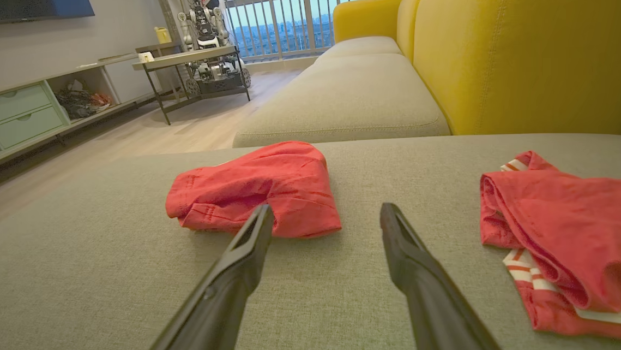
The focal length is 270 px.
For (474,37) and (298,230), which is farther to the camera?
(474,37)

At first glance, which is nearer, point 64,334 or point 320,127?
point 64,334

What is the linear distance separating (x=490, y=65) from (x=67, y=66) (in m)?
3.113

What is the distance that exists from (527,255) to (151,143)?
2.103 m

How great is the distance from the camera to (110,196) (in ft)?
1.349

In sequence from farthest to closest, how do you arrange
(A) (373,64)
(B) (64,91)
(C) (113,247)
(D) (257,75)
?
(D) (257,75) > (B) (64,91) > (A) (373,64) > (C) (113,247)

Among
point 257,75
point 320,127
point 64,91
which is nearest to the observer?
point 320,127

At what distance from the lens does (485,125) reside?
0.548 meters

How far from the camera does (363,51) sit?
1.707 meters

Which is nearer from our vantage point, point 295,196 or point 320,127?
point 295,196

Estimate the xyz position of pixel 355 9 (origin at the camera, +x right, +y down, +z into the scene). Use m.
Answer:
(0.434, -1.578, 2.614)

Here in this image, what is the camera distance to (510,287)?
185 mm

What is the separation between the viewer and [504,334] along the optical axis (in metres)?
0.161

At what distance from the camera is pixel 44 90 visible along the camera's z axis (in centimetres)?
186.1

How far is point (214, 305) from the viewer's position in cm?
6.7

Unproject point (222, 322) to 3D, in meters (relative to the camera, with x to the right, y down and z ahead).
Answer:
(-0.022, 0.036, 0.065)

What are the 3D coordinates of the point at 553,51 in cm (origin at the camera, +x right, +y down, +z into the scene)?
(42.4, -21.7, 44.6)

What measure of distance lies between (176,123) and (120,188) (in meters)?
2.016

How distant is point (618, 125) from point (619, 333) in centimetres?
56.1

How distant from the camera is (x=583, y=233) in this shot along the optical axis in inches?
6.85

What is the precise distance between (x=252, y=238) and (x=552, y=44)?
61.3 cm

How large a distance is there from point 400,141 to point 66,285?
0.460m

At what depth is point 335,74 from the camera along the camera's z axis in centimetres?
103.4
